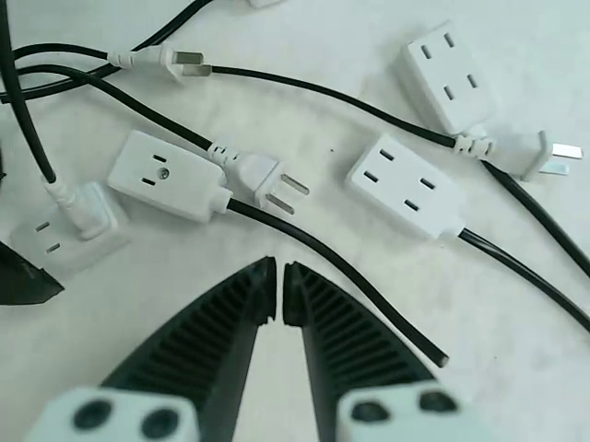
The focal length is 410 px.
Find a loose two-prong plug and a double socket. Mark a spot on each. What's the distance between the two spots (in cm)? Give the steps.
Loose two-prong plug: pixel (268, 189), depth ≈ 20.4 cm
Double socket: pixel (406, 184), depth ≈ 18.8 cm
Difference across the image ≈ 6.3 cm
Depth difference = 20.4 − 18.8 = 1.6 cm
Straight-line distance = √(difference across the image² + depth difference²) = √(6.3² + 1.6²) = 6.5 cm
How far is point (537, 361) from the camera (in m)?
0.188
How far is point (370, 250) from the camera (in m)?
0.201
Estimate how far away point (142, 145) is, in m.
0.196
